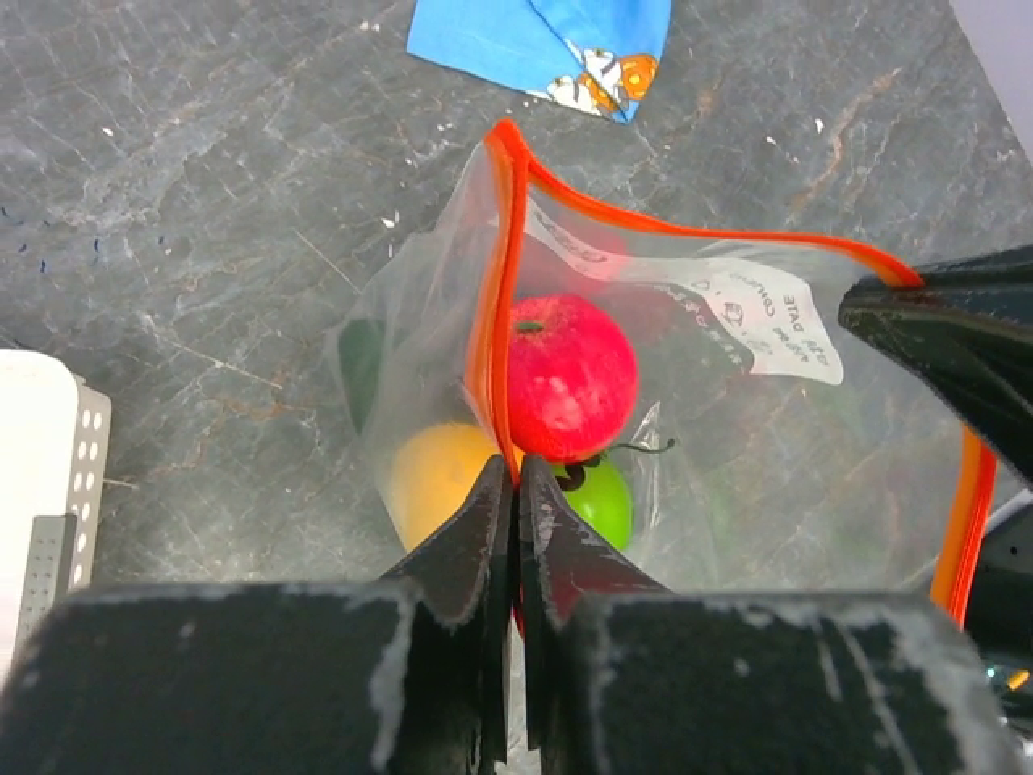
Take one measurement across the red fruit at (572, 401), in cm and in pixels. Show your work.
Physical size ~ 7.6 cm
Edge pixels: (572, 296), (572, 462)
Apparent size = 462 - 296 = 166 px
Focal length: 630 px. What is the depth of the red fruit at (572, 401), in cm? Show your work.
Distance = focal length * physical size / apparent size = 630 * 7.6 / 166 = 28.8 cm
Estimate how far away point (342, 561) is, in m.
0.349
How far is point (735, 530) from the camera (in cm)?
41.2
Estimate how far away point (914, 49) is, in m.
0.506
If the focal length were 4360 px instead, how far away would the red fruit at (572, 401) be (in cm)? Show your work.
Distance = focal length * physical size / apparent size = 4360 * 7.6 / 166 = 199.6 cm
